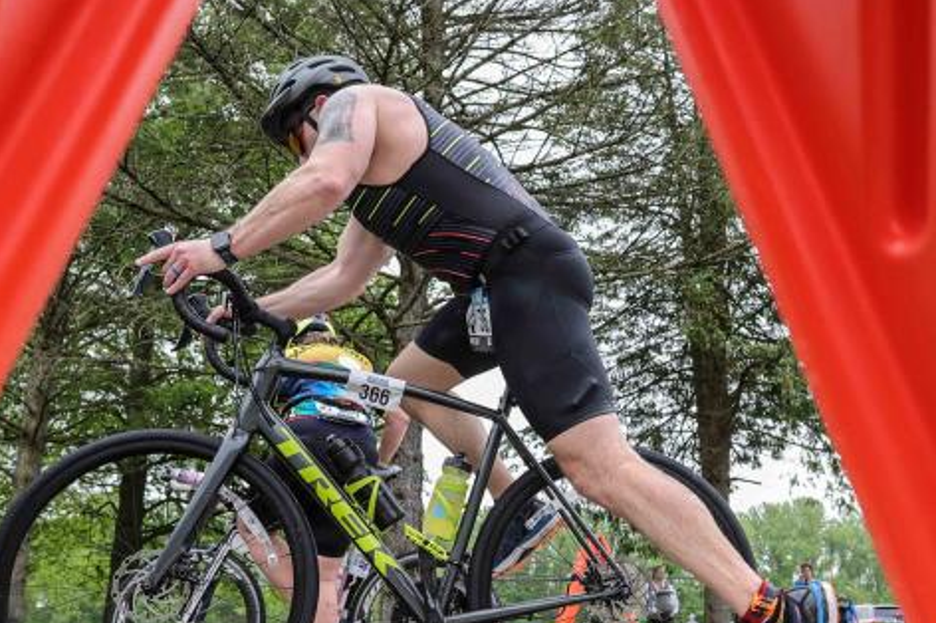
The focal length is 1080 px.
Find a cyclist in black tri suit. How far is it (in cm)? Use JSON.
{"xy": [526, 322], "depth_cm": 216.2}
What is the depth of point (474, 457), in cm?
254.3
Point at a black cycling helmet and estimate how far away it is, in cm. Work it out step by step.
Position in the image: (306, 90)
Edge pixels: (260, 127), (350, 58)
Size in the image = √((350 - 260)² + (127 - 58)²) = 113 px
Actual size ≈ 23.4 cm
Distance = focal length · actual size / size in the image = 1080 · 23.4 / 113 = 223.6 cm
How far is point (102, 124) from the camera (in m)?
0.872
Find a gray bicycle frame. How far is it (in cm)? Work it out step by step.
Position in the image: (393, 574)
Edge pixels: (223, 447), (619, 566)
Size in the image = √((619 - 223)² + (566 - 447)²) = 413 px
Actual size ≈ 89.8 cm
Distance = focal length · actual size / size in the image = 1080 · 89.8 / 413 = 234.8 cm
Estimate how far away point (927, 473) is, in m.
0.824
